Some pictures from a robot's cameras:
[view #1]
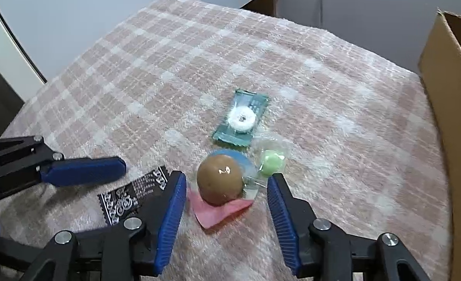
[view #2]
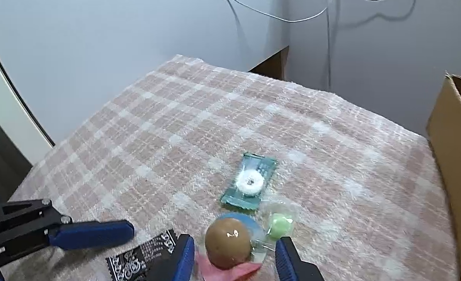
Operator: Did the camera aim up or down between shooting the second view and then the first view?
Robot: down
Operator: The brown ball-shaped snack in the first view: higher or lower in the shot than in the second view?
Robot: higher
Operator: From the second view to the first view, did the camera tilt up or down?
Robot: down
